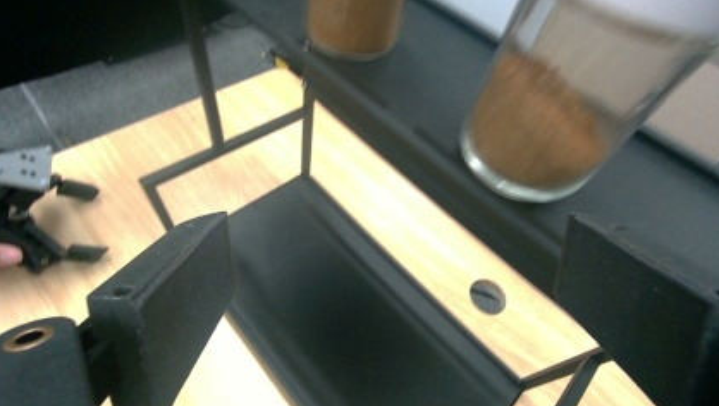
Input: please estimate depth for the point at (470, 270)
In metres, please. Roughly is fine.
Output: About 0.50 metres.
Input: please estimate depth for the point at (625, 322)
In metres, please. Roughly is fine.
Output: About 0.08 metres.
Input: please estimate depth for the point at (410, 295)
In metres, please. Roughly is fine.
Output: About 0.46 metres.
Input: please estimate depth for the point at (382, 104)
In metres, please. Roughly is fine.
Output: About 0.18 metres.
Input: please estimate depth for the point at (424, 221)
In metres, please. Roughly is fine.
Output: About 0.53 metres.
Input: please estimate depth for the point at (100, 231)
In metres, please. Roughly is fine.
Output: About 0.45 metres.
